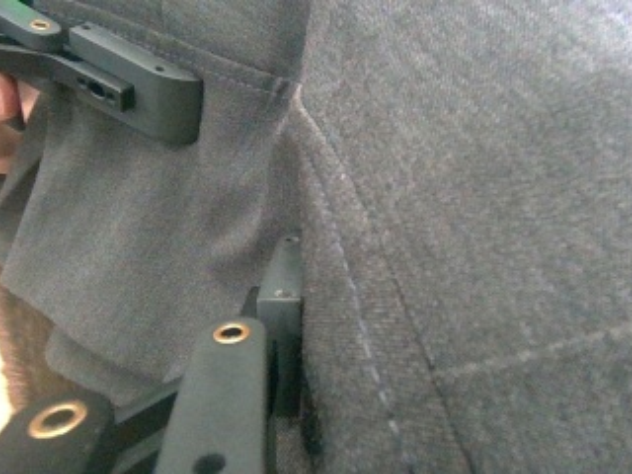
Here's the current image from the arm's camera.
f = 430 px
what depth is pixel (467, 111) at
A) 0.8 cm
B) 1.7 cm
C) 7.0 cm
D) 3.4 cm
C

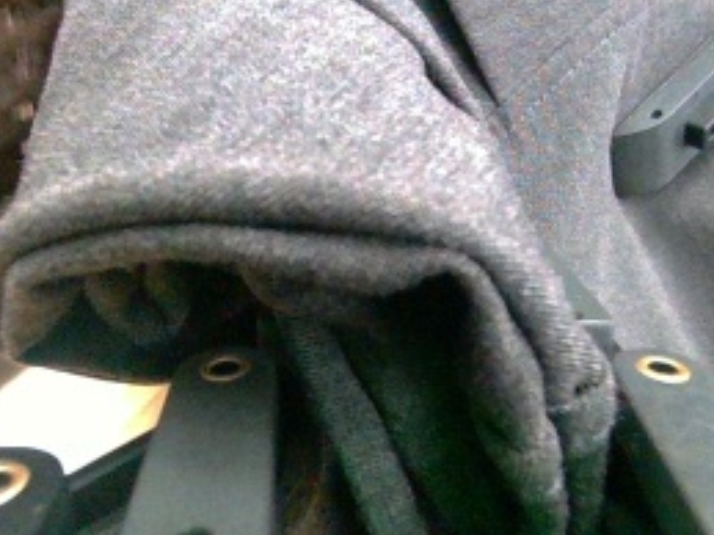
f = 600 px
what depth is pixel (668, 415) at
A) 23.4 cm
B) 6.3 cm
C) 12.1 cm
B

